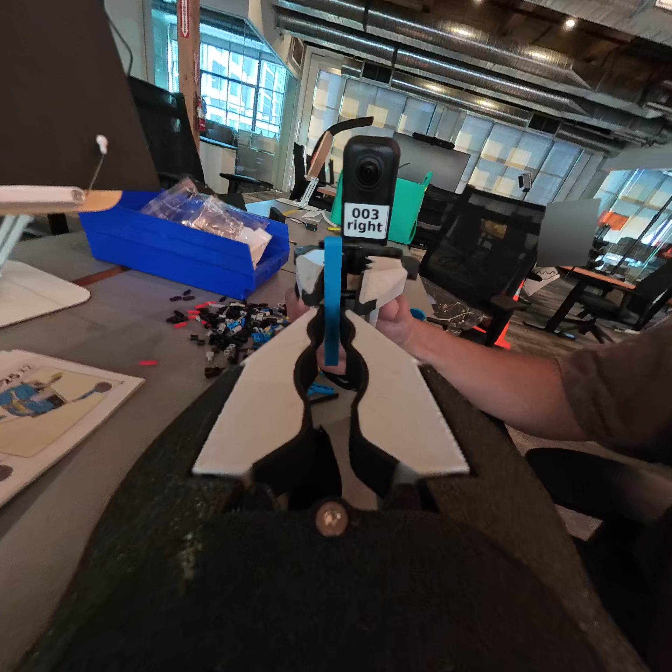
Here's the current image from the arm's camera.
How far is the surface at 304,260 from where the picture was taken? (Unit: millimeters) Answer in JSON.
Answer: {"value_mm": 171}
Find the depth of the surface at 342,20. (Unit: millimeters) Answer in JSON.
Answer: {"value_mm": 4241}
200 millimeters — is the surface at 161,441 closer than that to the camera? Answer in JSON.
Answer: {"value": true}
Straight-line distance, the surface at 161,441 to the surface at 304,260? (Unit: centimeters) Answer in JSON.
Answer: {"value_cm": 12.6}
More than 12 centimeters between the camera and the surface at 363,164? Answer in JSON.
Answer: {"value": true}
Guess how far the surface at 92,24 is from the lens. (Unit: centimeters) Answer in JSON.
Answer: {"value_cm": 32.4}
